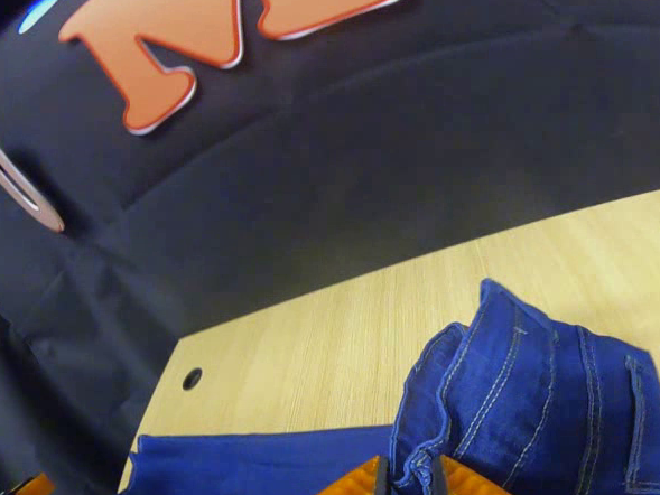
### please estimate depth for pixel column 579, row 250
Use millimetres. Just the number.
375

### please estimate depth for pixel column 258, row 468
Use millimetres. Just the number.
336

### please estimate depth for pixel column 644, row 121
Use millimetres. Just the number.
299

